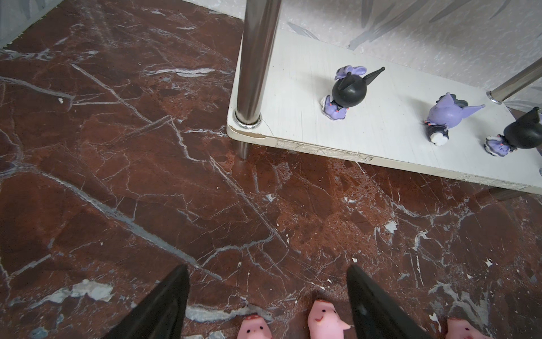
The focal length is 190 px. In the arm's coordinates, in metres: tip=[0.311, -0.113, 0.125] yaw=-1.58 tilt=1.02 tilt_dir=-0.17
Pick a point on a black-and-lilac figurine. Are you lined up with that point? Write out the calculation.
Black-and-lilac figurine: at (349, 91)
Where the gripper would land if it went straight down: (240, 281)
Gap right in the image ≈ 0.087 m
Gap up in the image ≈ 0.161 m
Image right, in the arm's axes = (cos(yaw), sin(yaw)) = (cos(-1.58), sin(-1.58)) = (-0.009, -1.000)
Image up, in the arm's axes = (-sin(yaw), cos(yaw)) = (1.000, -0.009)
Move = gap right * image right + gap up * image up = 0.087 * (-0.009, -1.000) + 0.161 * (1.000, -0.009) = (0.160, -0.088) m
Target = tip + move = (0.311, -0.113) + (0.160, -0.088) = (0.471, -0.201) m
Length of the move = sqrt(0.160^2 + (-0.088)^2) = 0.183 m
Lined up (within 0.02 m)? 0.183 >= 0.02, so no
